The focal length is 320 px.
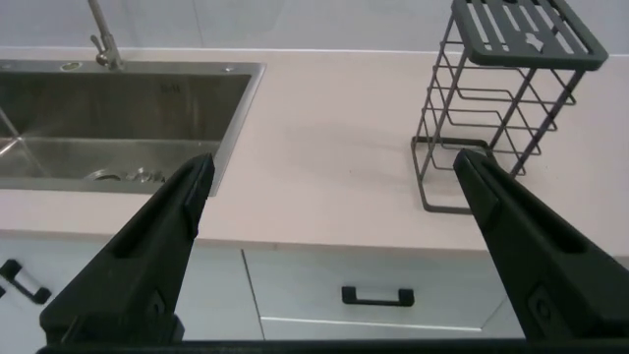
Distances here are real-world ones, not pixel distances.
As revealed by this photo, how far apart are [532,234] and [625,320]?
26 millimetres

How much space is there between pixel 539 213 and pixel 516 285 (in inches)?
0.86

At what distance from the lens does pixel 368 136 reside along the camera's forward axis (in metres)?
0.485

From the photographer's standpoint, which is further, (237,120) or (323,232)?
(237,120)

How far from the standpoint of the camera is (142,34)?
2.453ft

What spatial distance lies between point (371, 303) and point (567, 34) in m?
0.371

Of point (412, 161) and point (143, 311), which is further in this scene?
point (412, 161)

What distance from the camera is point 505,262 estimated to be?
0.322ft

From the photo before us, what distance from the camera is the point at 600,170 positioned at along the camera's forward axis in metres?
0.422

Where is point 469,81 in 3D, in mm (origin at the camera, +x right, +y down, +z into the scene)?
(305, -197, 617)

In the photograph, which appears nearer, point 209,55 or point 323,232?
point 323,232

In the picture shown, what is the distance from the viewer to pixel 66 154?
71.0 centimetres

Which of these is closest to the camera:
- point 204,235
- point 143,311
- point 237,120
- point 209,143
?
point 143,311

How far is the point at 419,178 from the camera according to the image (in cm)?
41.3

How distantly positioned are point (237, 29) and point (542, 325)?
79.0 cm

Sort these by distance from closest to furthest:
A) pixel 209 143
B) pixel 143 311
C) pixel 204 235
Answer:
pixel 143 311
pixel 204 235
pixel 209 143

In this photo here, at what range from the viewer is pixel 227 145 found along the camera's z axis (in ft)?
1.536

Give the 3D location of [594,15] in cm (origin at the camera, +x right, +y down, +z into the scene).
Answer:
(59.5, -35.3, 66.6)

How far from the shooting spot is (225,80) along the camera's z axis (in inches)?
25.93

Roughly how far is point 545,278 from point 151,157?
29.37 inches

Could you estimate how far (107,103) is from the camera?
698 mm

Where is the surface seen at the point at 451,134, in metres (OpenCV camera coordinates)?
(0.215, -0.074, 0.492)

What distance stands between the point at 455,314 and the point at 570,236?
1.490 feet
